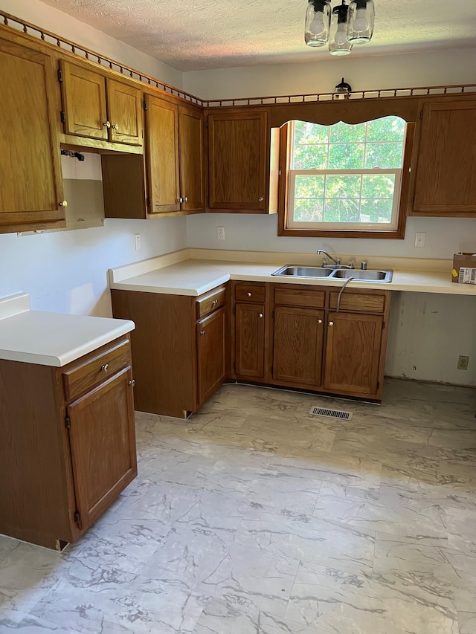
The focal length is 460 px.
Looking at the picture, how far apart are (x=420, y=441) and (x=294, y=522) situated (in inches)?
44.5

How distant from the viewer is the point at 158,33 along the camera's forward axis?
2.84 metres

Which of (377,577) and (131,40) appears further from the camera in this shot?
(131,40)

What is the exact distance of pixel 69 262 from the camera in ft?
8.77

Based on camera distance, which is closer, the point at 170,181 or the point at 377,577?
the point at 377,577

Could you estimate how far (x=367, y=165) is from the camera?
3604 mm

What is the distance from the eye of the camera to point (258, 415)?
3219 mm

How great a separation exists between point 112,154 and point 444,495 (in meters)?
2.65

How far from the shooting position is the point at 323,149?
146 inches

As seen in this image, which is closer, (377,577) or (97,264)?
(377,577)

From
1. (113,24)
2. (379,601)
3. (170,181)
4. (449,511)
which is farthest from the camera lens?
(170,181)

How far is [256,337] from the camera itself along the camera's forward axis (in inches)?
138

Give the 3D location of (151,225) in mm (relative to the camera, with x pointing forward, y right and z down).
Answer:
(3541, -662, -699)

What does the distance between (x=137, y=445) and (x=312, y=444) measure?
106cm

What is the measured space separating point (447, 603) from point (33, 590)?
1.58 metres

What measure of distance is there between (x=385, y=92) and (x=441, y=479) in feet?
8.76

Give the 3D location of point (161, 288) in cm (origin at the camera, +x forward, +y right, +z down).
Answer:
(295, -49, -18)

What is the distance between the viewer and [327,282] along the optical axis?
127 inches

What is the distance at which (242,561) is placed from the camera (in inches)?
76.6

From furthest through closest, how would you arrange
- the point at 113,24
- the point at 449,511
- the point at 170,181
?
the point at 170,181
the point at 113,24
the point at 449,511

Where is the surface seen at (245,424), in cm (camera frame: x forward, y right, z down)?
(308, 5, 72)

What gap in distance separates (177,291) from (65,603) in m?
1.73

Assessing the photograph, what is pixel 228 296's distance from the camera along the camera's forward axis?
137 inches
